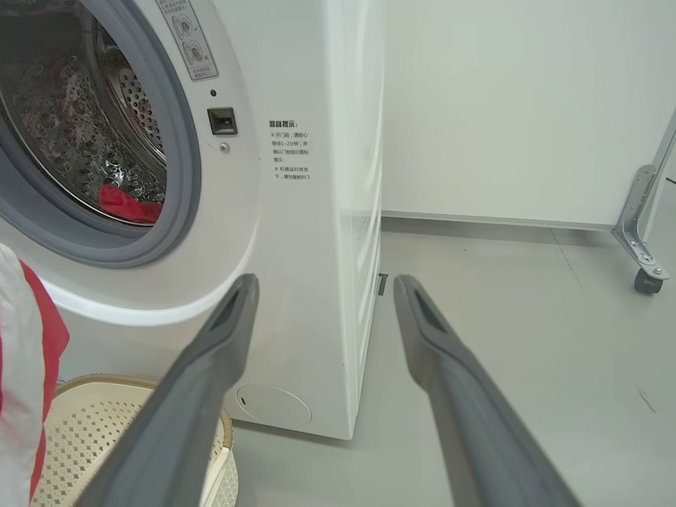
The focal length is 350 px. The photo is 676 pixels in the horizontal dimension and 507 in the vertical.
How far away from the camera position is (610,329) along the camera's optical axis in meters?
0.665

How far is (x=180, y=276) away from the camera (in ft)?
1.209

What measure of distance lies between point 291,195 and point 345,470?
39.0 centimetres

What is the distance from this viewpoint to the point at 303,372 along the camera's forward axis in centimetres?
40.1

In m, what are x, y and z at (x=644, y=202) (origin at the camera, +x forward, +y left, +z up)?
(0.784, -0.662, 0.110)

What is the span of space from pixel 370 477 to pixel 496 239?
0.703 metres

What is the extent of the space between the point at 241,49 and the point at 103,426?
1.695 ft

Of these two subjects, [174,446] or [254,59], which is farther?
[254,59]

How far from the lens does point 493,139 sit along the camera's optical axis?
77.1cm

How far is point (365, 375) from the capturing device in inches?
23.21

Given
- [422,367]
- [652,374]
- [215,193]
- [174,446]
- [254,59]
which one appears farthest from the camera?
[652,374]

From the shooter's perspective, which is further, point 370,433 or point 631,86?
point 631,86

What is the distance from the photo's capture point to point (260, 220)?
0.295 meters

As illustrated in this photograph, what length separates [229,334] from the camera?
82 mm

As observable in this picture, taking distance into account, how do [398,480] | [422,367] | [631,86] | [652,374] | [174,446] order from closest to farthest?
[174,446], [422,367], [398,480], [652,374], [631,86]

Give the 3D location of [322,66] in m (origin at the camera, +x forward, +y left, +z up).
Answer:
(0.227, 0.011, 0.118)

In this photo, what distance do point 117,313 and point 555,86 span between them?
0.842 metres

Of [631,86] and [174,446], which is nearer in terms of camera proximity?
[174,446]

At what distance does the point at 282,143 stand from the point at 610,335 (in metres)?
0.712

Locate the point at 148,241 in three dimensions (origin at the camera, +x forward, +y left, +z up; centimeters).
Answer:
(34.4, 19.5, 1.3)

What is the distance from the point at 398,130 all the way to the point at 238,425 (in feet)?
2.202

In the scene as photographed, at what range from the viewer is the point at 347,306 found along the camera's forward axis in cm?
35.2

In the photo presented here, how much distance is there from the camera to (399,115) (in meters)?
0.775
